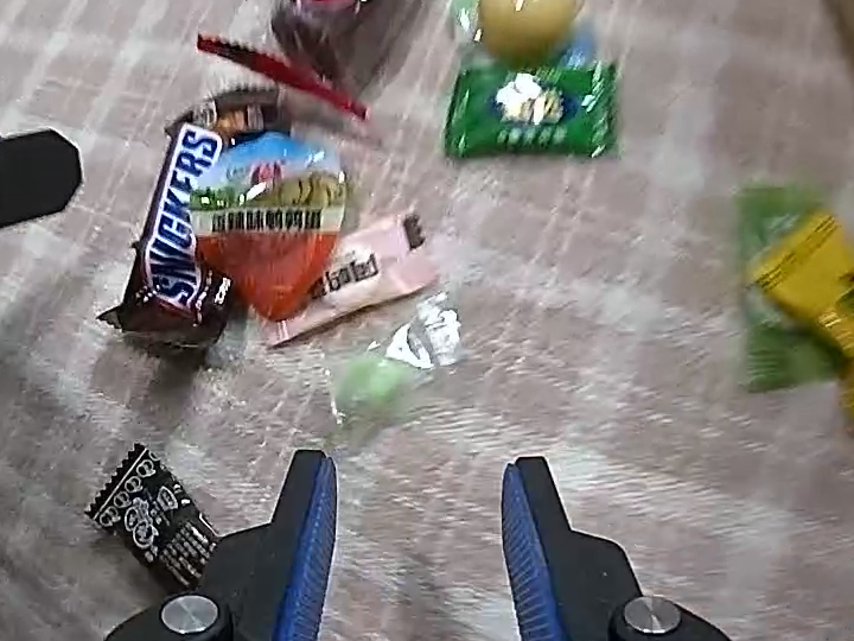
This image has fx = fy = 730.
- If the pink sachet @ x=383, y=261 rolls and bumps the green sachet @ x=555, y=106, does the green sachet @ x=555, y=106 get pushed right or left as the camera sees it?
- right
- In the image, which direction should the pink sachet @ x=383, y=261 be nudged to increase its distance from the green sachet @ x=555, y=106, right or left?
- left
